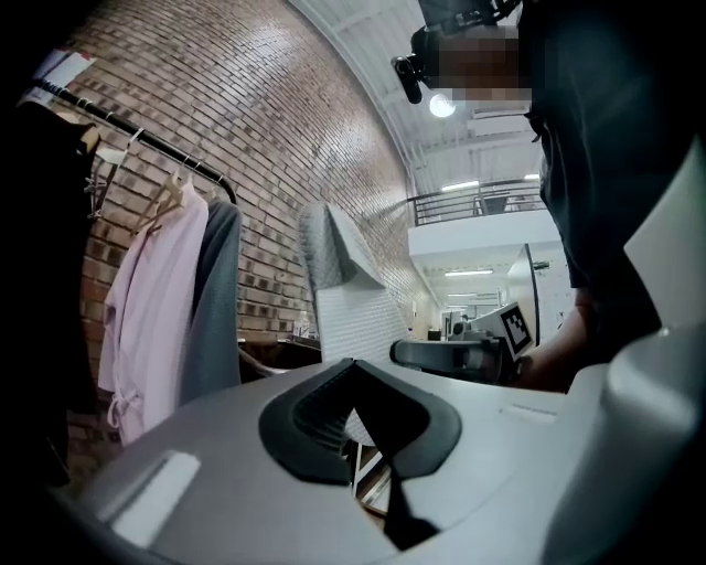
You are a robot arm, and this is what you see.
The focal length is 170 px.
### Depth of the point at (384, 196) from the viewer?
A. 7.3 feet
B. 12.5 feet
A. 7.3 feet

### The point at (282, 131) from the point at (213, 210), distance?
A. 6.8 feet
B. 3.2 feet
B. 3.2 feet

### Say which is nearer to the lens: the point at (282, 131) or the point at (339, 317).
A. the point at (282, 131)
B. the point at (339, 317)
B. the point at (339, 317)

